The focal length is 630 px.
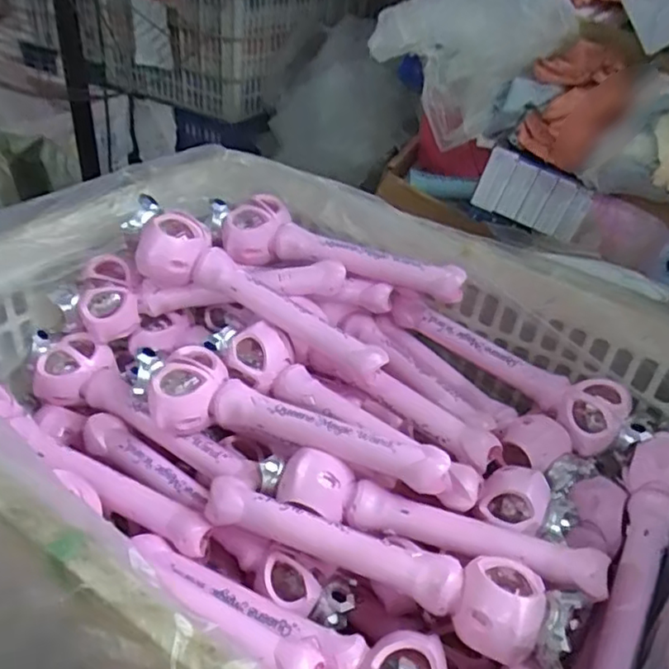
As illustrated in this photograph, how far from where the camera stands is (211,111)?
2047 millimetres

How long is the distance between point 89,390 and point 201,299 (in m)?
0.17

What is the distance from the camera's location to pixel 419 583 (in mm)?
583

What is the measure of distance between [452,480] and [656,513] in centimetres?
23.2

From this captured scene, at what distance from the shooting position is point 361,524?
65.1cm

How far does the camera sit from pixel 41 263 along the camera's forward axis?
2.392 ft

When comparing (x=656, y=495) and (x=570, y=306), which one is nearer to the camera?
(x=656, y=495)

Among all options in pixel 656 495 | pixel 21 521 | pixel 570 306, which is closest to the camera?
pixel 21 521

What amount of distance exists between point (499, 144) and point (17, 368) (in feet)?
2.29

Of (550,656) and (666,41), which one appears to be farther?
(666,41)

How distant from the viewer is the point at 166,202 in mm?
871

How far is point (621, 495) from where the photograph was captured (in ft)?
2.33

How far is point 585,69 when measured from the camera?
78.6cm

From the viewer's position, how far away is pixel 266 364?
760mm

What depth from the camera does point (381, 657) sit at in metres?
0.56

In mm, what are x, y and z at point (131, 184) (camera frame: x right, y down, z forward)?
(-272, -201, 839)

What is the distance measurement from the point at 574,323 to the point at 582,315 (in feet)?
0.05

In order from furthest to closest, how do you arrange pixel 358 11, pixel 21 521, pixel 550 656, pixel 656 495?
1. pixel 358 11
2. pixel 656 495
3. pixel 550 656
4. pixel 21 521

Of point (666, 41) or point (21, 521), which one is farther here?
point (666, 41)

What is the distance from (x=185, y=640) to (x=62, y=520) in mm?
130

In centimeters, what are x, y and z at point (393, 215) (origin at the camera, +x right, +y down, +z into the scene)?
(8.2, -16.5, 86.9)

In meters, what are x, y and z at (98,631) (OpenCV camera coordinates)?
(-0.153, 0.193, 0.406)

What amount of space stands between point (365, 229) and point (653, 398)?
0.43 m
